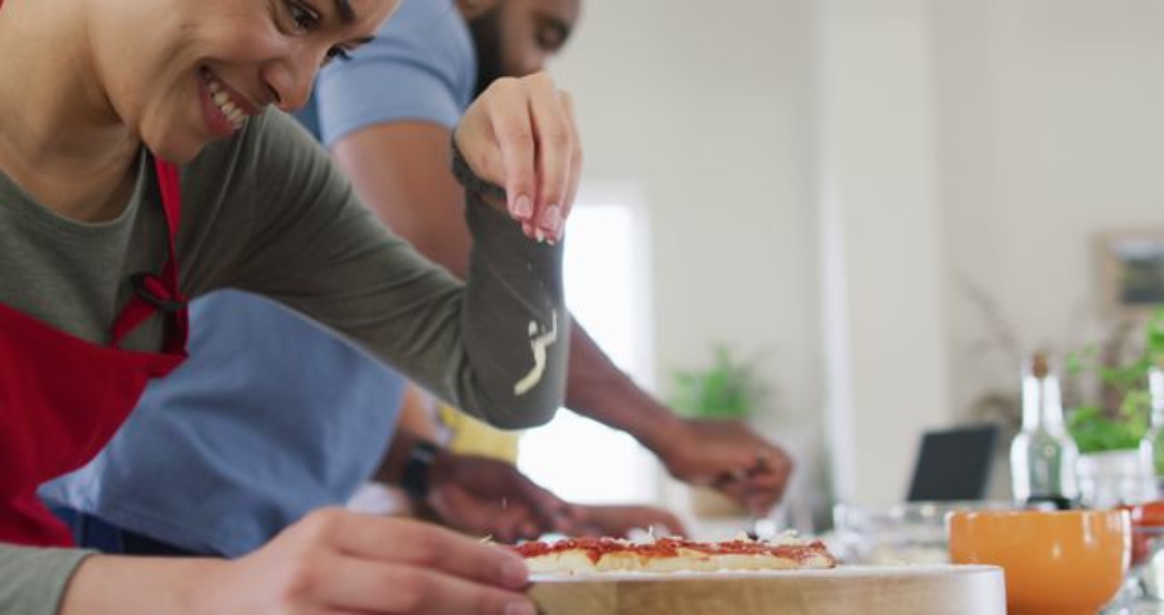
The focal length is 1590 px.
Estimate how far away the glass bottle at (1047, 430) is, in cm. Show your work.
Endpoints: (1043, 351), (1039, 504)
Physical size: about 15.5 cm
Size in the image = sqrt((1043 - 1039)^2 + (504 - 351)^2) = 153 px
Depth = focal length * physical size / size in the image = 1590 * 15.5 / 153 = 161.1 cm
